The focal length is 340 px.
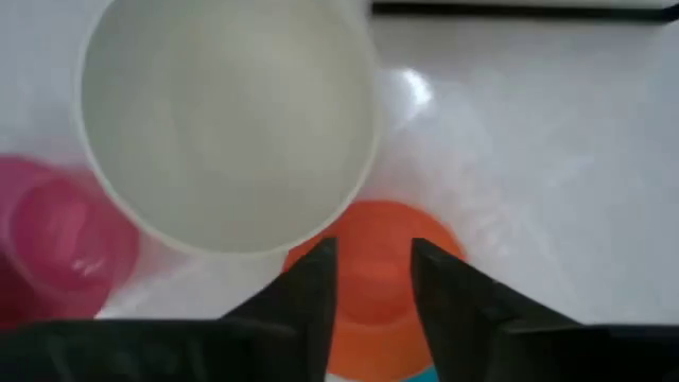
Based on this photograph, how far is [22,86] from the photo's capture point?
0.240 meters

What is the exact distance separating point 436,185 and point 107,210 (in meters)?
0.234

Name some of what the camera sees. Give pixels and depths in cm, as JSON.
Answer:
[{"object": "red bowl", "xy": [370, 287], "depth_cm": 24.0}]

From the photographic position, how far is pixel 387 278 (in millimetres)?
240

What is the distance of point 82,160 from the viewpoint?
0.244 m

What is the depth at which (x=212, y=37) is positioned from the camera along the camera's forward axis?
9.31 inches

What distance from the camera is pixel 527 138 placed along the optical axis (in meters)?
0.245

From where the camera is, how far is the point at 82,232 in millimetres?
236

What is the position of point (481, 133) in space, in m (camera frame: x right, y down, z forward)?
(0.101, -0.043, 0.245)

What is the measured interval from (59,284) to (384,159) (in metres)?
0.245

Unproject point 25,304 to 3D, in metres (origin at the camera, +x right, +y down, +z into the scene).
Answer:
(-0.212, 0.075, 0.226)

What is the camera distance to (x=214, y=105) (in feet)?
0.794

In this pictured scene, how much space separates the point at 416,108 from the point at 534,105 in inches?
3.36

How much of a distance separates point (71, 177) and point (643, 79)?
41.8 centimetres

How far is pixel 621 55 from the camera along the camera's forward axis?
23.9cm
